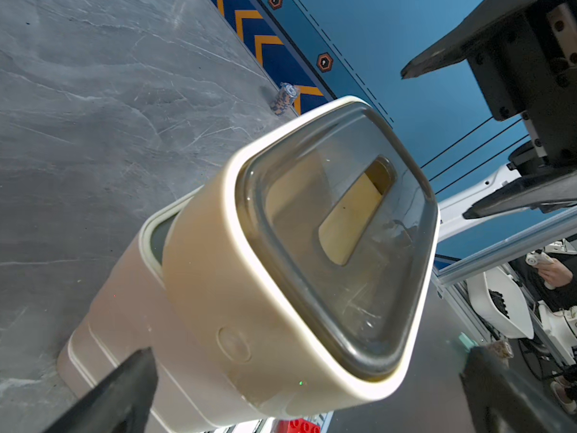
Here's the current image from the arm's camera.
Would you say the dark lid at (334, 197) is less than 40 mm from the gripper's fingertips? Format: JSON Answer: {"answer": false}
